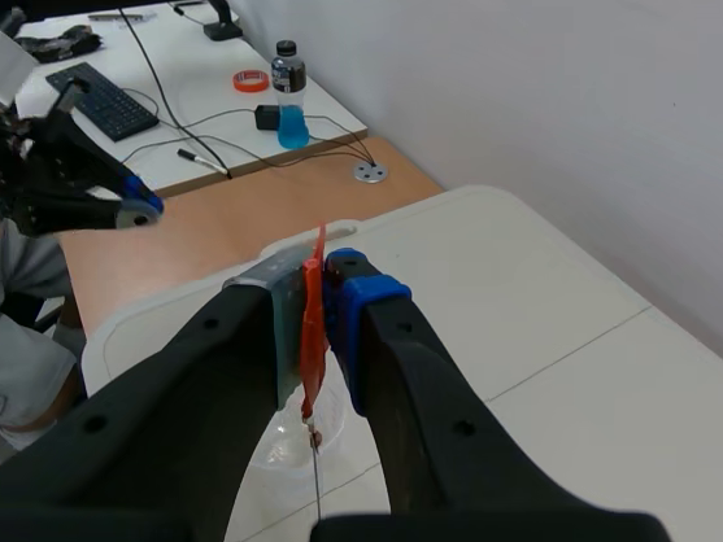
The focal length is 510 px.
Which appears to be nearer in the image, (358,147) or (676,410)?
(676,410)

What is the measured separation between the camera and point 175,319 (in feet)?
1.714

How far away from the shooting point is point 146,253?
89.8 cm

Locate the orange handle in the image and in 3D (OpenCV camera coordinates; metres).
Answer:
[312,324], at (-0.011, 0.013, 0.120)

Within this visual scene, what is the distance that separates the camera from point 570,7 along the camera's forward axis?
0.651 m

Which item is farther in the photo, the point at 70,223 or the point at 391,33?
the point at 391,33

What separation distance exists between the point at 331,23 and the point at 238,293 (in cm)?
122.2

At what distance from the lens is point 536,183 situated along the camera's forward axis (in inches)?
32.39

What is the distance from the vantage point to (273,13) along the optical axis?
4.638ft

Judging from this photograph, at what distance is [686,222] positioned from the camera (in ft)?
2.066

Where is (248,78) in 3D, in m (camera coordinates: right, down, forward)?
(-0.296, -0.507, 1.324)

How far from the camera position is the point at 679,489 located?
0.422 metres

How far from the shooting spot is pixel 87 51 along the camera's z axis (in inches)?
56.43

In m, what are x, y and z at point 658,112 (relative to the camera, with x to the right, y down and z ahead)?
(0.366, -0.195, 0.605)

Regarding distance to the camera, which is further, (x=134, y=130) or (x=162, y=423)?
(x=134, y=130)

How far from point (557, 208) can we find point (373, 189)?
380 mm

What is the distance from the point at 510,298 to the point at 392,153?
2.133ft

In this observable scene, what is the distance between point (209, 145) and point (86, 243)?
1.126ft
